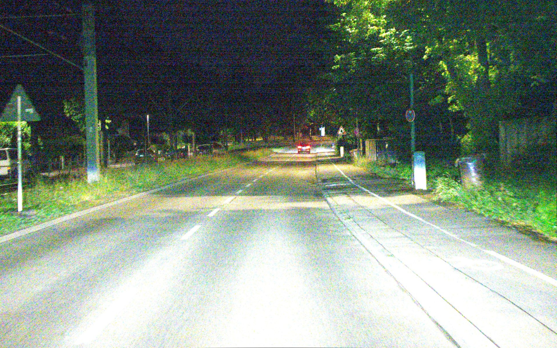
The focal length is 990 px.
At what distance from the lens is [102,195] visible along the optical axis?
28204 millimetres

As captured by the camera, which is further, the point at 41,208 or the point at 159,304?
the point at 41,208

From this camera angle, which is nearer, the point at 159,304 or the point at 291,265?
the point at 159,304

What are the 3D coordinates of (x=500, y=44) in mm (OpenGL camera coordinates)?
(5384, 3016, -23907)

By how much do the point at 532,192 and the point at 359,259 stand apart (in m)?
4.62

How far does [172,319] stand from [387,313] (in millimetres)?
2021

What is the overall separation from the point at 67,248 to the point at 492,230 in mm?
6783

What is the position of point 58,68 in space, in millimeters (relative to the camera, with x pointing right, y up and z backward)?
(-12472, 5775, -56870)

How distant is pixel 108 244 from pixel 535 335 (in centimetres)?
941

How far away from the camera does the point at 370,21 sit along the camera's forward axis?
28.1 metres

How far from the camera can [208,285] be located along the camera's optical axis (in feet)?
36.1

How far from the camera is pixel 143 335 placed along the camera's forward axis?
8.15 metres

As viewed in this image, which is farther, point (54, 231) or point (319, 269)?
point (54, 231)

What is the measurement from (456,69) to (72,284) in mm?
18887

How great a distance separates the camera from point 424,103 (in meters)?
31.0

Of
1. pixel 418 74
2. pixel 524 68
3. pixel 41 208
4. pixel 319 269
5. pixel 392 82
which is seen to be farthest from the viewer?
pixel 392 82

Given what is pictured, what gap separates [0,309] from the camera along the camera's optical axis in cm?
942

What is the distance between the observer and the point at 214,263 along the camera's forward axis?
13.2 meters

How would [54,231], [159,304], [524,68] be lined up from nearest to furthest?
[159,304]
[54,231]
[524,68]

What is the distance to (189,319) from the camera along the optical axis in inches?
348

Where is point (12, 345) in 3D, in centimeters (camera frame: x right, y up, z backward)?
(-206, -136, -775)

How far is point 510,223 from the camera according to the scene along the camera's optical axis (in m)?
17.3

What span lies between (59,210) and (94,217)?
75 centimetres
